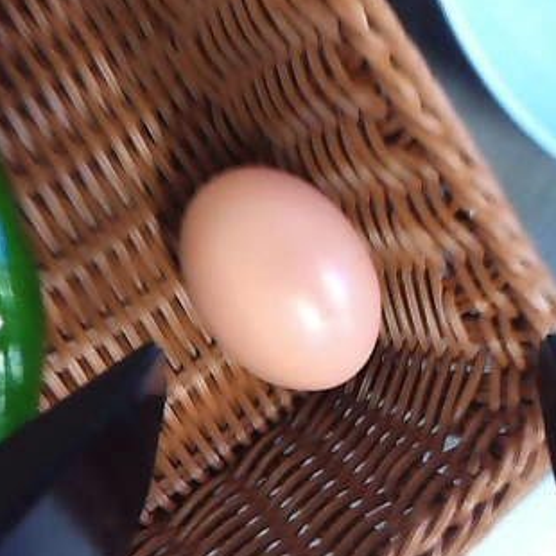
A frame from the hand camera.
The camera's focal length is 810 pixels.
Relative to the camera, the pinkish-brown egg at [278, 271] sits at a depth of 19.3 centimeters.
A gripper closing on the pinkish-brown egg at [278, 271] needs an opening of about 5.9 centimeters.
